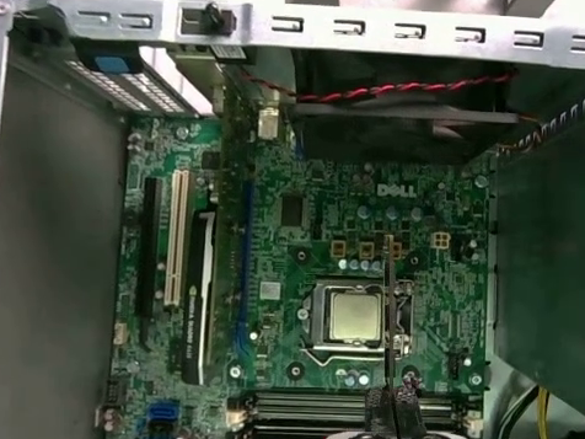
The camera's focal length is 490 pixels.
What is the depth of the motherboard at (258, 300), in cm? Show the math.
True span ≈ 24.5 cm
Edge pixels: (118, 293), (489, 312)
Span in pixels = √((489 − 118)² + (312 − 293)²) = 371 px
Distance = focal length × true span ÷ span in pixels = 490 × 24.5 ÷ 371 = 32.4 cm
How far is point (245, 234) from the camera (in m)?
0.305
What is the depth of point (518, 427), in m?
0.329
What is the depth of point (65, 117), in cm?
25.9
